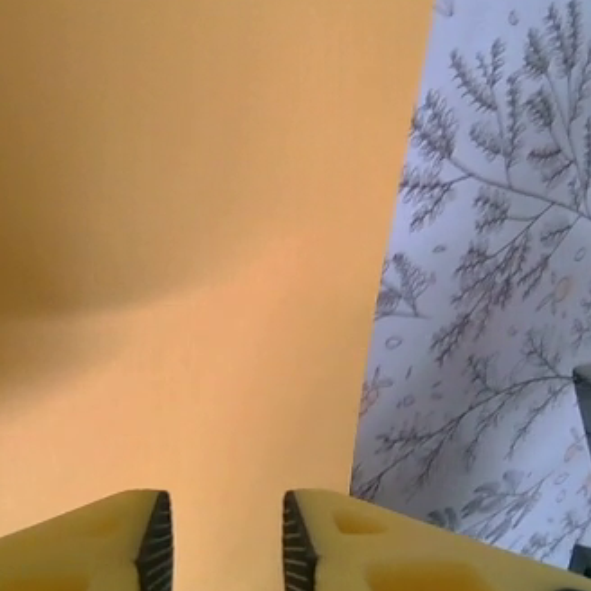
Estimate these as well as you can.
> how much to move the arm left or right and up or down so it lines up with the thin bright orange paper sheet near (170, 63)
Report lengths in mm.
9 to the left, then 51 up
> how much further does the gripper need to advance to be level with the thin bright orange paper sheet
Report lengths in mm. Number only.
47
